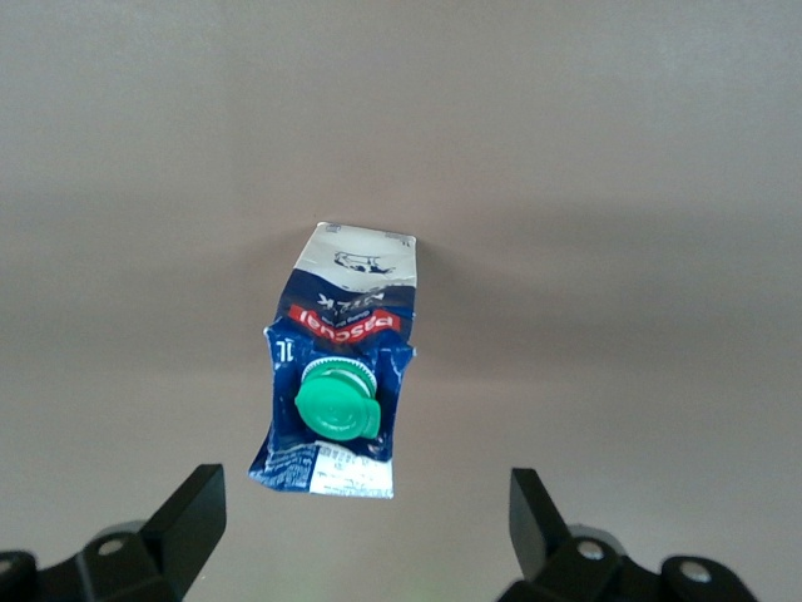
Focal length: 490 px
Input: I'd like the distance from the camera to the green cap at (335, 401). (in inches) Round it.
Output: About 7in.
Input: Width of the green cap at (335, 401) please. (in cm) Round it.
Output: About 3cm.
